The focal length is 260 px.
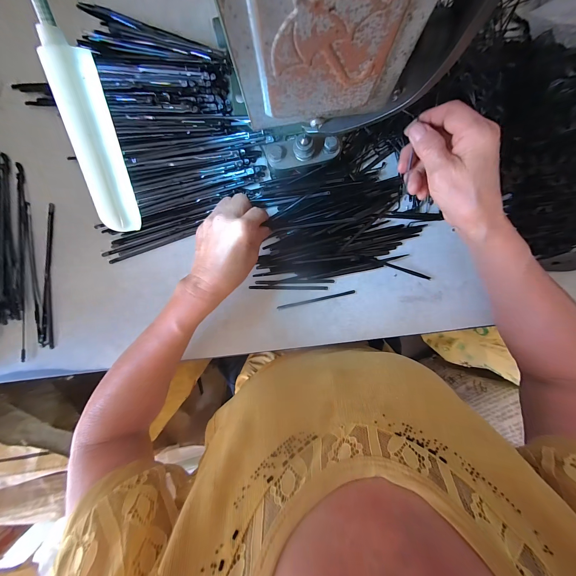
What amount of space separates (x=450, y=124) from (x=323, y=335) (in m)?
0.250

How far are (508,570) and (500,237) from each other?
0.227m

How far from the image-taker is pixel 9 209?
33.2 cm

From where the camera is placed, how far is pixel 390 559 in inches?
5.57

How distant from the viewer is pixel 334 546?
14.9 centimetres

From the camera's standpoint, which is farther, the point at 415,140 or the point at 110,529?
the point at 415,140

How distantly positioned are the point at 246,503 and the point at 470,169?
0.307 meters

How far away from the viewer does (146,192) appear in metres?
0.315

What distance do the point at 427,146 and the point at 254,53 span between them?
0.178 meters

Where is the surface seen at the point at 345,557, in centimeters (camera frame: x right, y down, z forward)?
(3.2, 15.1, 14.4)

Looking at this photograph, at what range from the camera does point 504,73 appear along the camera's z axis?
28.0cm

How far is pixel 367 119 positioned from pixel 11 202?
0.441 m

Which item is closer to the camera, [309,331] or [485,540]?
[485,540]

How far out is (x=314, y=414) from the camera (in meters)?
0.227

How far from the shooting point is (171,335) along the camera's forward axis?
10.01 inches

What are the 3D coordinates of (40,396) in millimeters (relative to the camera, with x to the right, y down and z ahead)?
(-441, 193, 457)

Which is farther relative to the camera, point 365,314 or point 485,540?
point 365,314

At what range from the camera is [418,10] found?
4.30 inches

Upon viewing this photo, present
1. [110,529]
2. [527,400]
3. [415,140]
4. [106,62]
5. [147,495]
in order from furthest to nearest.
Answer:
[106,62], [527,400], [415,140], [147,495], [110,529]

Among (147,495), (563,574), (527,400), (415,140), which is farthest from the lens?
(527,400)

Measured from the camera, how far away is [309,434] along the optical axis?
21.2 cm

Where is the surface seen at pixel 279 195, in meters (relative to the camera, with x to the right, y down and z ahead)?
(-0.010, -0.113, 0.312)

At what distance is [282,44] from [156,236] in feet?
0.919
